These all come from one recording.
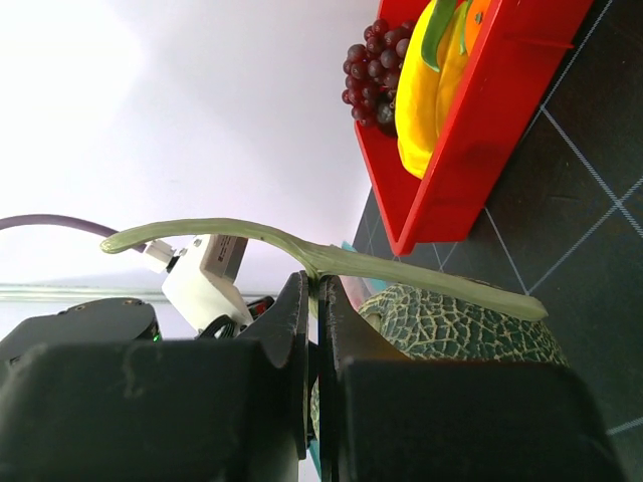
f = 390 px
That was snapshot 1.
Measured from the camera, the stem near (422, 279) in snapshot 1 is 138mm away.
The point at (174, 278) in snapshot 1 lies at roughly 253mm from the camera.
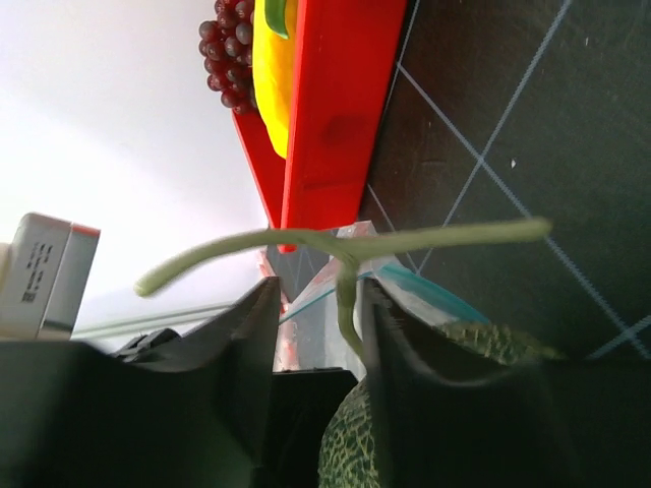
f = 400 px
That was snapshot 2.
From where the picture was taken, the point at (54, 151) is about 588mm away.
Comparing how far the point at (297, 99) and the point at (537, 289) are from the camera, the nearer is the point at (537, 289).
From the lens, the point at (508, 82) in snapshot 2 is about 193mm away.
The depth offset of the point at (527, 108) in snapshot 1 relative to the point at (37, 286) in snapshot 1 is -636mm.
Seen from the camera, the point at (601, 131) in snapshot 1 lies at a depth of 256mm.
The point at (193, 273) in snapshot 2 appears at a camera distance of 893mm.
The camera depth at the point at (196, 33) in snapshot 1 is 555mm.
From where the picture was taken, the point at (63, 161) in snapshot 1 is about 701mm away.
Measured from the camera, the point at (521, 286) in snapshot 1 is 327mm away.
